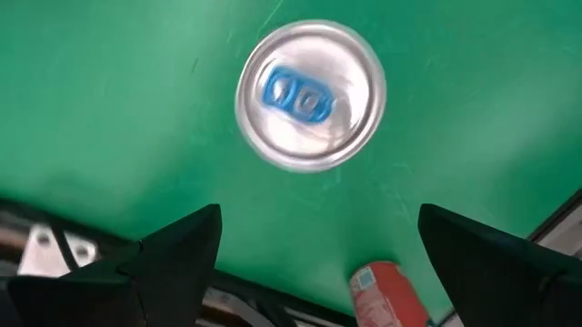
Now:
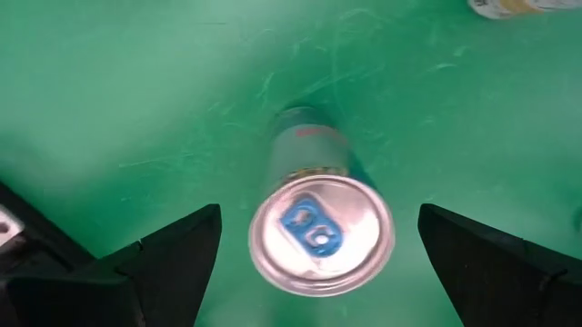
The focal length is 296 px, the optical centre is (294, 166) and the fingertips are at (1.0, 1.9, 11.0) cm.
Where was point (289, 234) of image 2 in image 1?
[283, 113]
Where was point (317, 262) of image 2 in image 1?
[320, 131]
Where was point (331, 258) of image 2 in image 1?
[329, 120]
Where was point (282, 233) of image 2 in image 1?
[278, 116]
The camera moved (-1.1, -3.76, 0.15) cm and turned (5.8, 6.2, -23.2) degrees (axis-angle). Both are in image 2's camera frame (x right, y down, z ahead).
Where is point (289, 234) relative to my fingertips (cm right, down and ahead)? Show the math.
Match in image 1: (283, 113)
Lens distortion: small
Without the rotation = (283, 113) rotated by (-5.8, -6.2, 23.2) degrees = (268, 136)
Parallax in y = 136 − 234 = -98 px
Pixels from centre = 136 − 166 = -30 px
Depth = (focal length × move down − pixels from centre × move ahead) ÷ parallax = (296 × (-3.76) − (-30) × 0.15) ÷ (-98) = (-1112.96 − (-4.5)) ÷ (-98) = -1108.46 ÷ (-98) = 11.3 cm
Right of the camera = (x − centre x) × depth ÷ focal length = (289 − 294) × 11.3 ÷ 296 = -0.2 cm
Down from the camera = (y − centre y) × depth ÷ focal length = (234 − 166) × 11.3 ÷ 296 = 2.6 cm
From the fingertips = (right, down, depth) − fingertips = (-0.2, 2.6, 11.3) − (1.0, 1.9, 11.0) = (-1.2, 0.7, 0.3) cm
Between the fingers? yes
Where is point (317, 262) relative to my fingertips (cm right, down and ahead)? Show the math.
Match in image 1: (320, 131)
Lens distortion: small
Without the rotation = (320, 131) rotated by (-5.8, -6.2, 23.2) degrees = (294, 167)
Parallax in y = 167 − 262 = -95 px
Pixels from centre = 167 − 166 = 1 px
Depth = (focal length × move down − pixels from centre × move ahead) ÷ parallax = (296 × (-3.76) − 1 × 0.15) ÷ (-95) = (-1112.96 − 0.15) ÷ (-95) = -1113.11 ÷ (-95) = 11.7 cm
Right of the camera = (x − centre x) × depth ÷ focal length = (317 − 294) × 11.7 ÷ 296 = 0.9 cm
Down from the camera = (y − centre y) × depth ÷ focal length = (262 − 166) × 11.7 ÷ 296 = 3.8 cm
From the fingertips = (right, down, depth) − fingertips = (0.9, 3.8, 11.7) − (1.0, 1.9, 11.0) = (-0.1, 1.9, 0.7) cm
Between the fingers? no
